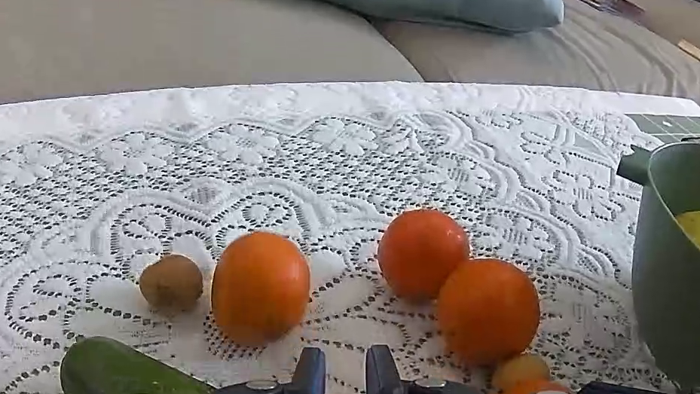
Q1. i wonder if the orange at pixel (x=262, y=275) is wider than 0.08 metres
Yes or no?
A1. no

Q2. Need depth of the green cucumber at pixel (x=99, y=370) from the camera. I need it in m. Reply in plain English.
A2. Depth: 0.174 metres.

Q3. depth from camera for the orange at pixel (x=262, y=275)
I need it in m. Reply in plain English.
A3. Looks like 0.219 metres.

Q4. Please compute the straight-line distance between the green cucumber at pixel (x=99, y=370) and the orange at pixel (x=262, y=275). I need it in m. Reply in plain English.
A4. That's roughly 0.075 metres.

